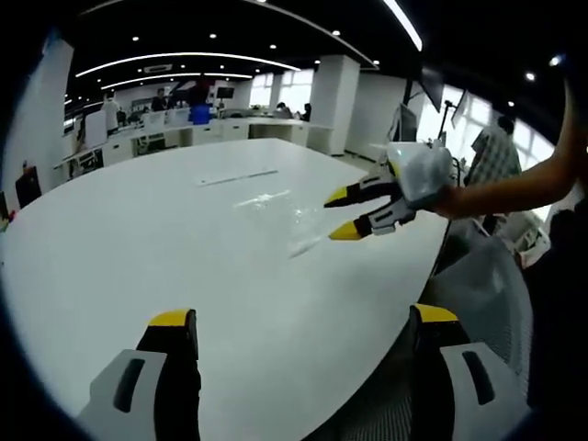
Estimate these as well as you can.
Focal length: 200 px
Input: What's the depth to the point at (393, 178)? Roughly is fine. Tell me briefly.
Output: From the lens, the point at (393, 178) is about 26cm away.
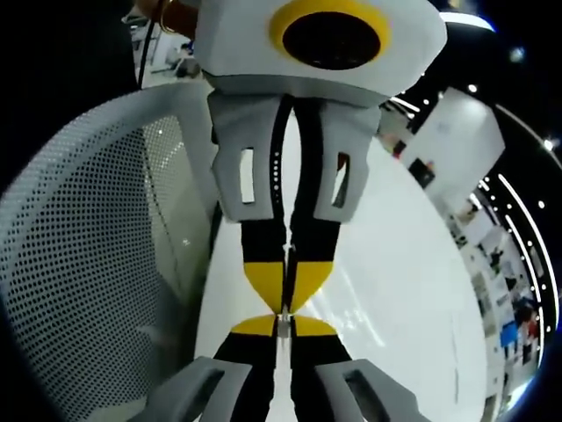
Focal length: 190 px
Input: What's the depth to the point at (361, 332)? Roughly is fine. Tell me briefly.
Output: From the lens, the point at (361, 332) is about 20cm away.
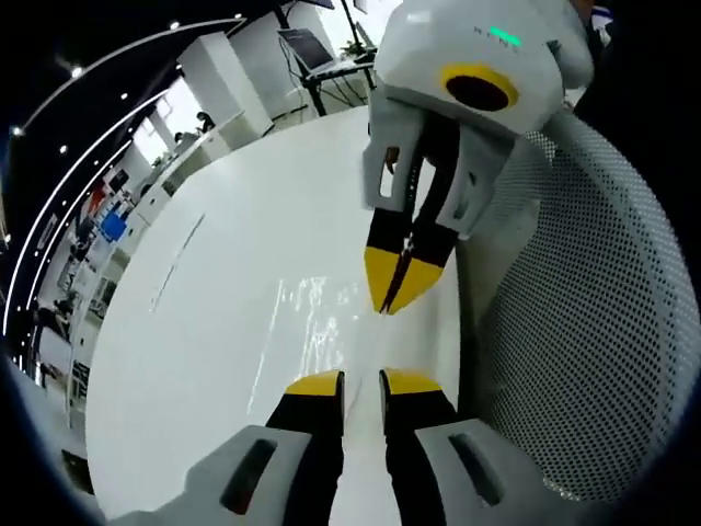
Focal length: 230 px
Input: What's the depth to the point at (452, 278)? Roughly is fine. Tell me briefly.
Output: From the lens, the point at (452, 278) is about 22cm away.
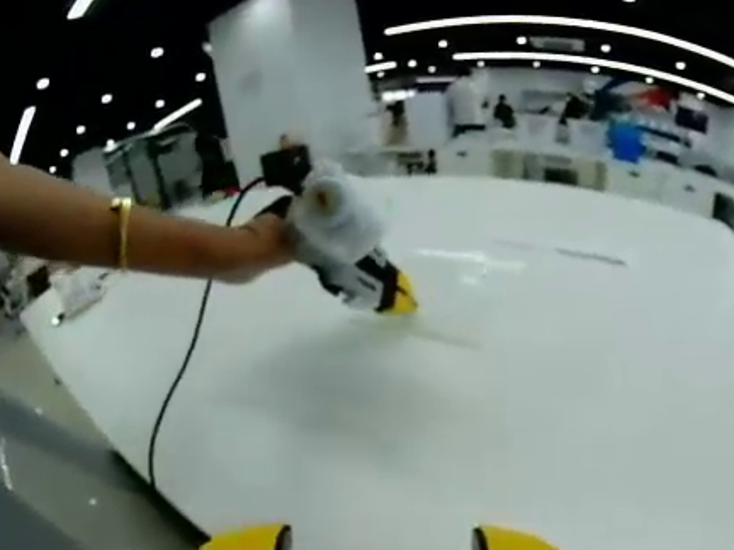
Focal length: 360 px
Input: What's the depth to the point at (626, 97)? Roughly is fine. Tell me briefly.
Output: From the lens, the point at (626, 97) is about 404cm away.
